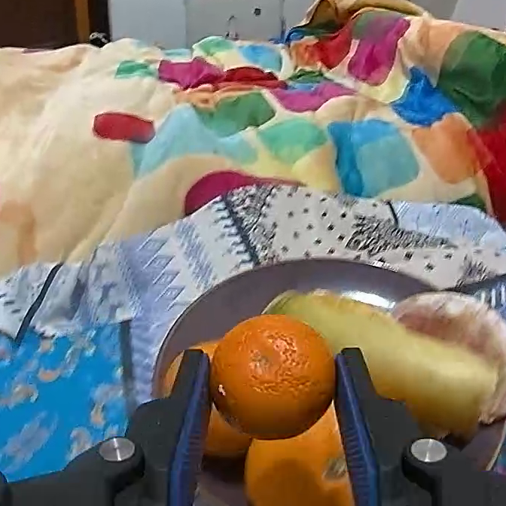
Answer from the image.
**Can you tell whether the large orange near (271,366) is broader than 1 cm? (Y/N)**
Y

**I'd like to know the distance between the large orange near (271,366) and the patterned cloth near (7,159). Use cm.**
51.4

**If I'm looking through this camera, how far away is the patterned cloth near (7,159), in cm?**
48.7

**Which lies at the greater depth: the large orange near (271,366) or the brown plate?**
brown plate

